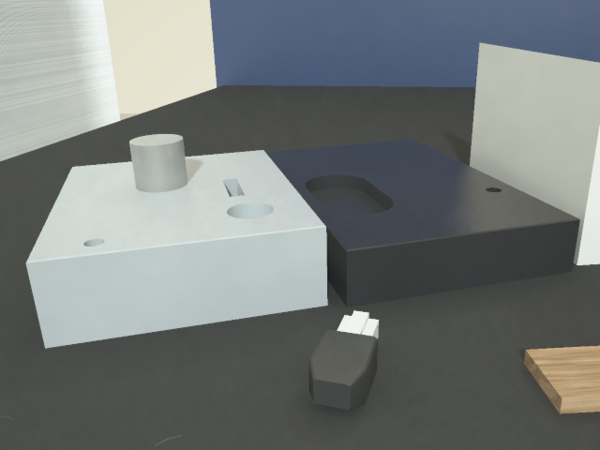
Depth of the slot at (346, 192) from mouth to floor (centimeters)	0.7
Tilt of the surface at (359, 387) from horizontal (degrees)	90
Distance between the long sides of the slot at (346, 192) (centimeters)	3.2
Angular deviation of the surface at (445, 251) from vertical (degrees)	0
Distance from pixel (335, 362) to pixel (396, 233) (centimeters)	7.5
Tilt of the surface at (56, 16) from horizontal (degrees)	90
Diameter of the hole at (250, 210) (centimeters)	1.9
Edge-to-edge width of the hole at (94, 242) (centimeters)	0.7
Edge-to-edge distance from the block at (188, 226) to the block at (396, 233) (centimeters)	0.5
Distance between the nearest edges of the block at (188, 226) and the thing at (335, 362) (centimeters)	2.5
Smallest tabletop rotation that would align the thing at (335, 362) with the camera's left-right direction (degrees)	72
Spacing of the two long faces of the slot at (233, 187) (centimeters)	0.7
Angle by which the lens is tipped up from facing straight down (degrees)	69
